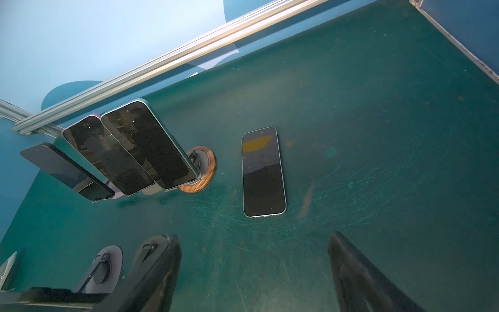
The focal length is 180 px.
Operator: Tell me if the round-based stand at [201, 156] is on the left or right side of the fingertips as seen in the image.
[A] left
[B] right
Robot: [A] left
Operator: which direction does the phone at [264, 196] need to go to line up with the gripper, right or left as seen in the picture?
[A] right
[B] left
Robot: [B] left
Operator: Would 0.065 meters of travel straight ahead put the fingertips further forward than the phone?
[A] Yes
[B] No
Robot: [B] No
